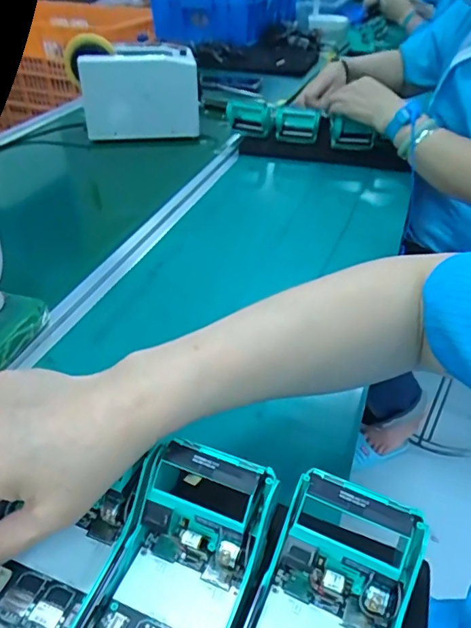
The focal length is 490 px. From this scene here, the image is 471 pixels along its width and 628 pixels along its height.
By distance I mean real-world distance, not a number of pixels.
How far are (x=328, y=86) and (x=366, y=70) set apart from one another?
0.119m

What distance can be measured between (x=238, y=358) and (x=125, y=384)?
69mm

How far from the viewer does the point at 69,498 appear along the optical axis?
0.259 meters

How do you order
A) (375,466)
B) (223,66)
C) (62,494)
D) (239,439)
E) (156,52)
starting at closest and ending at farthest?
(62,494) → (239,439) → (156,52) → (375,466) → (223,66)

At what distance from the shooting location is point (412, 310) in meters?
0.331

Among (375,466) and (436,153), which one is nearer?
(436,153)

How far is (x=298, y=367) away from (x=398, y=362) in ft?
0.229

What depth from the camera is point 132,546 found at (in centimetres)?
29.8

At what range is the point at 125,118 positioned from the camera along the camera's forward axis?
96.2 centimetres

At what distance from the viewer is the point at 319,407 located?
0.418 metres

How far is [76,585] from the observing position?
0.293 meters

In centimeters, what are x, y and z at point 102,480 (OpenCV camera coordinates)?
(-7.1, 9.0, 26.6)

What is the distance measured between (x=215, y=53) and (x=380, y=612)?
155.0 cm

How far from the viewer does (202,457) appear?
0.301 meters

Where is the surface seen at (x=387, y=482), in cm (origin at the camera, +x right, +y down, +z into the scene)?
(36.2, 40.2, 117.9)

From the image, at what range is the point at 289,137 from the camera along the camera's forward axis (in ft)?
3.130

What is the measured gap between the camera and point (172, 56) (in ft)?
3.077

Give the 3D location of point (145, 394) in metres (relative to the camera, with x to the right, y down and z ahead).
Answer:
(-0.051, 0.045, 0.279)

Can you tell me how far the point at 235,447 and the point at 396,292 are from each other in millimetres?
186

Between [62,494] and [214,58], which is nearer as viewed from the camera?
[62,494]

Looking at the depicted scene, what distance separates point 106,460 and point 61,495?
2.8 cm

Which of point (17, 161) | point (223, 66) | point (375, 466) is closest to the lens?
point (375, 466)

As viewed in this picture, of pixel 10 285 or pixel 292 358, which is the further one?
pixel 10 285
